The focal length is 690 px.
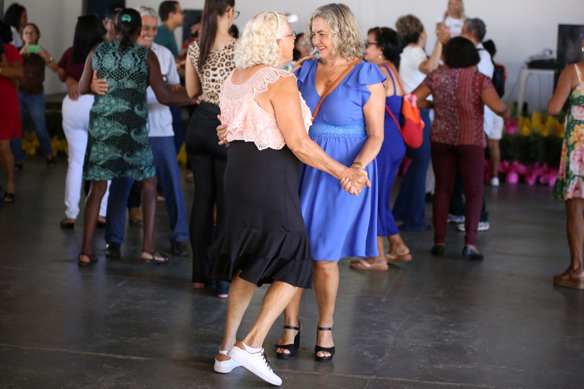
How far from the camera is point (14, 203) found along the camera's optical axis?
6422 millimetres

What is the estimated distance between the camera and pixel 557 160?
8.67 meters

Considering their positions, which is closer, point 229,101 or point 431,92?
point 229,101

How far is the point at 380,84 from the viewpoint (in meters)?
3.10

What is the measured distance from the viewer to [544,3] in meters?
11.6

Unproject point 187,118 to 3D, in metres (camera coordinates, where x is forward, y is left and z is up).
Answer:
(10.90, 1.66, 1.20)

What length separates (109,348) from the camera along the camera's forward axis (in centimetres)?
318

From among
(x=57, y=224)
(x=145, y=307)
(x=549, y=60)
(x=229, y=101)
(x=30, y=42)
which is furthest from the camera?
(x=549, y=60)

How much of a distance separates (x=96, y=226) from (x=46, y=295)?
187 cm

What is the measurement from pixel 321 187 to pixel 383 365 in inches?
33.4

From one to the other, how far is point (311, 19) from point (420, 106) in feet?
7.61

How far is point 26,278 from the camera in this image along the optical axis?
4.22m

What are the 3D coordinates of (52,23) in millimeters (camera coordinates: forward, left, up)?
(12727, 4425, 3146)

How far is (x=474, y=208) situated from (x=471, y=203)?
0.16 ft

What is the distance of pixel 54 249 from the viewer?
16.2ft

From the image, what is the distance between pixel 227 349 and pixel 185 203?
3.93m

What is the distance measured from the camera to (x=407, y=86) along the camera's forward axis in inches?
268

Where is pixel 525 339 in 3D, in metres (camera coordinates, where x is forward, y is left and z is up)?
(3.49, -1.18, -0.73)

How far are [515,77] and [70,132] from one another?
850cm

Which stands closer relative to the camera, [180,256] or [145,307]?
[145,307]

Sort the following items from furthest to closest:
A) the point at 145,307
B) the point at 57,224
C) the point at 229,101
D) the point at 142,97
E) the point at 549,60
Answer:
the point at 549,60, the point at 57,224, the point at 142,97, the point at 145,307, the point at 229,101

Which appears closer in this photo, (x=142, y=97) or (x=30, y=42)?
(x=142, y=97)

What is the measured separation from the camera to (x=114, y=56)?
14.4 feet
